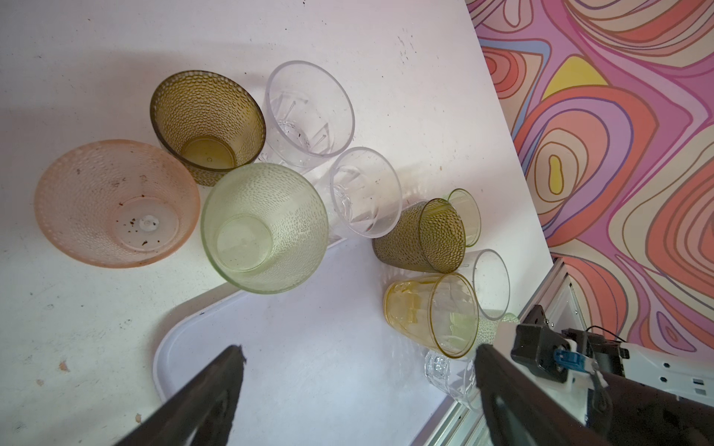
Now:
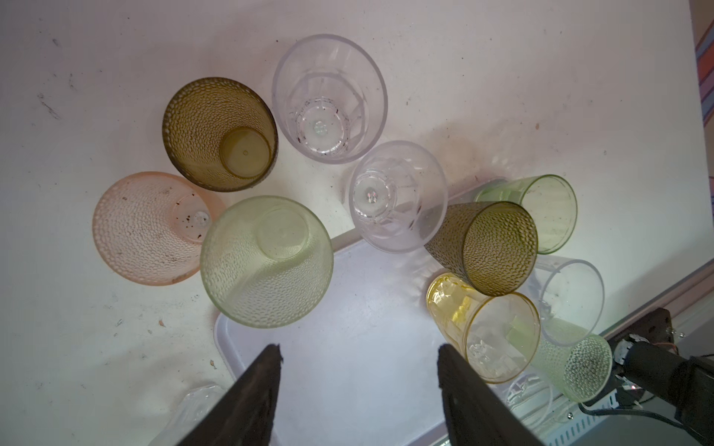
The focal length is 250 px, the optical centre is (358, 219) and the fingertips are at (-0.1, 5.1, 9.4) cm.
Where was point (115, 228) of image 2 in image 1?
[57, 204]
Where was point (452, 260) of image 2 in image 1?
[409, 248]
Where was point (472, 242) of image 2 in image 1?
[423, 230]
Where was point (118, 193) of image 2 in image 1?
[77, 160]
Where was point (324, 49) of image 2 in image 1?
[302, 73]
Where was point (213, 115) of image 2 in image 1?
[186, 115]
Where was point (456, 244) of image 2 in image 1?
[412, 232]
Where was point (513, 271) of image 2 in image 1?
[453, 253]
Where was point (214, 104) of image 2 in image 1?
[193, 102]
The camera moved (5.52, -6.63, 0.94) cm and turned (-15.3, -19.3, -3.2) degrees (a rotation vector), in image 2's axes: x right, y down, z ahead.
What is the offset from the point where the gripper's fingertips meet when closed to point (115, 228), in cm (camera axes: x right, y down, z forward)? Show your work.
Match in image 1: (57, 204)
Lens distortion: small
Corrected for the turn = (57, 204) rotated by (15.3, 19.3, 3.2) degrees = (201, 136)
Disparity in y = 136 - 228 = -92 px
Pixels from centre = 136 - 219 = -83 px
Depth = (focal length · move down - pixels from centre · move ahead) / disparity = (250 · (-6.63) - (-83) · 0.94) / (-92) = (-1657.5 - (-78.02)) / (-92) = -1579.48 / (-92) = 17.2 cm
Right of the camera = (x - centre x) · depth / focal length = (115 - 358) · 17.2 / 250 = -16.7 cm
Down from the camera = (y - centre y) · depth / focal length = (228 - 219) · 17.2 / 250 = 0.6 cm
Offset = (right, down, depth) - fingertips = (-16.7, 0.6, 17.2) - (-0.1, 5.1, 9.4) = (-16.6, -4.5, 7.8) cm
Would the fingertips close on that exact spot? no
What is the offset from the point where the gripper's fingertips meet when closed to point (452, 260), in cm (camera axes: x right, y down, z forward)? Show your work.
Match in image 1: (409, 248)
Lens distortion: small
Corrected for the turn = (409, 248) rotated by (15.3, 19.3, 3.2) degrees = (508, 185)
Disparity in y = 185 - 260 = -75 px
Pixels from centre = 185 - 219 = -34 px
Depth = (focal length · move down - pixels from centre · move ahead) / disparity = (250 · (-6.63) - (-34) · 0.94) / (-75) = (-1657.5 - (-31.96)) / (-75) = -1625.54 / (-75) = 21.7 cm
Right of the camera ≈ 8.1 cm
Down from the camera ≈ 3.4 cm
Offset = (right, down, depth) - fingertips = (8.1, 3.4, 21.7) - (-0.1, 5.1, 9.4) = (8.2, -1.7, 12.3) cm
Would the fingertips close on that exact spot? no
